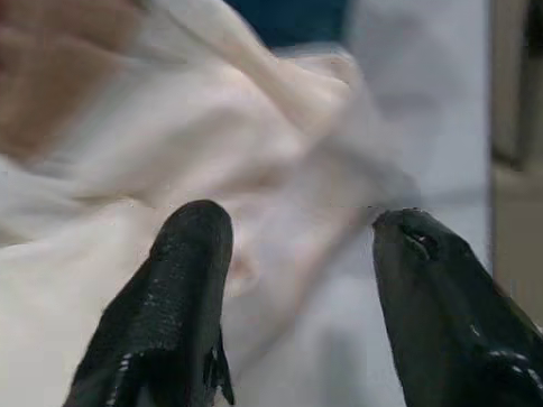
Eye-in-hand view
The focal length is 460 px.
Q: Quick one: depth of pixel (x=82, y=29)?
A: roughly 17.1 centimetres
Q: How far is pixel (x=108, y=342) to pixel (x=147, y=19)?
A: roughly 14.6 centimetres
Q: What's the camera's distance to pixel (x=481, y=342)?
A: roughly 6.2 centimetres
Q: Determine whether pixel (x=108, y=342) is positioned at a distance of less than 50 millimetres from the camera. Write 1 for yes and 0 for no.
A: 0
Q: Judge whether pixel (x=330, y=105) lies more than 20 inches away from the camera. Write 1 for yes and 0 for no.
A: 0
